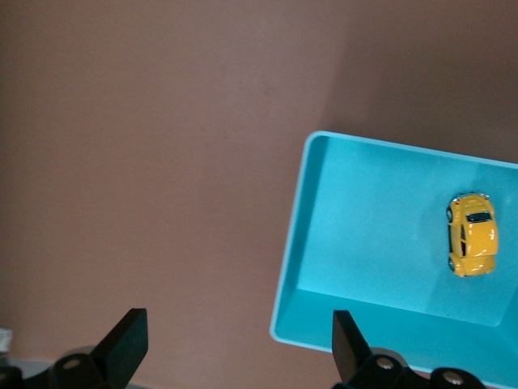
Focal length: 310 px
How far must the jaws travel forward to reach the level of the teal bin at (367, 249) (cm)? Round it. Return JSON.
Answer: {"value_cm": 24}
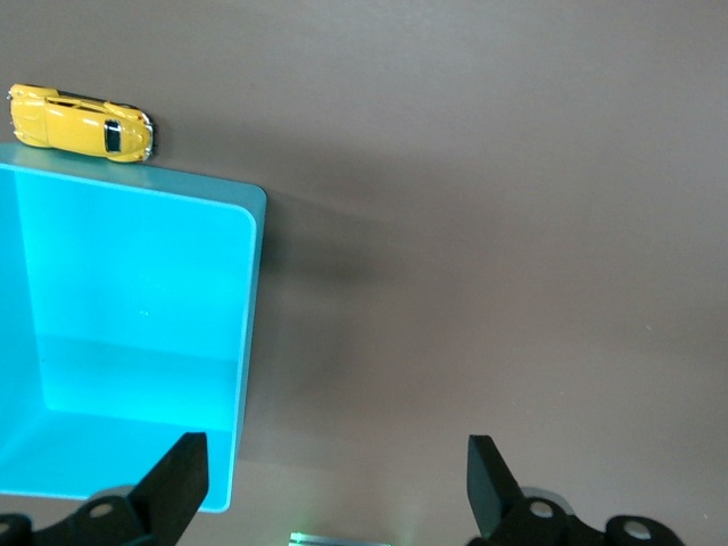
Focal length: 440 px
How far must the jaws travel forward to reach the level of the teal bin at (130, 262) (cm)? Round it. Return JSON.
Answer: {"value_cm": 27}
